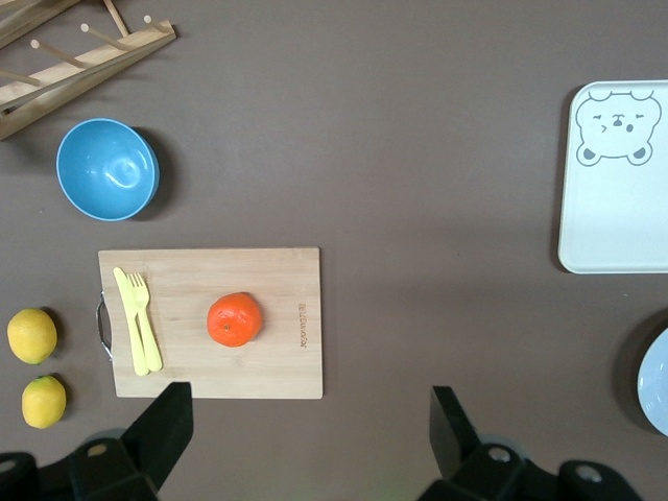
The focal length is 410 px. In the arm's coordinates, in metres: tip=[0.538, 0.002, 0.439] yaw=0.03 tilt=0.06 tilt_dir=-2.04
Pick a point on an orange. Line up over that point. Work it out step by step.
Orange: at (235, 315)
Spot straight below the gripper: (339, 254)
Gap right in the picture ≈ -0.141 m
Gap up in the picture ≈ -0.074 m
Picture right, in the arm's axes = (cos(yaw), sin(yaw)) = (cos(0.03), sin(0.03)) = (1.000, 0.030)
Picture up, in the arm's axes = (-sin(yaw), cos(yaw)) = (-0.030, 1.000)
Move = gap right × picture right + gap up × picture up = -0.141 × (1.000, 0.030) + (-0.074) × (-0.030, 1.000) = (-0.139, -0.078) m
New position = tip + move = (0.538, 0.002) + (-0.139, -0.078) = (0.399, -0.076) m
Length of the move = √((-0.139)² + (-0.078)²) = 0.159 m
Already lined up (within 0.02 m)? 0.159 ≥ 0.02, so no
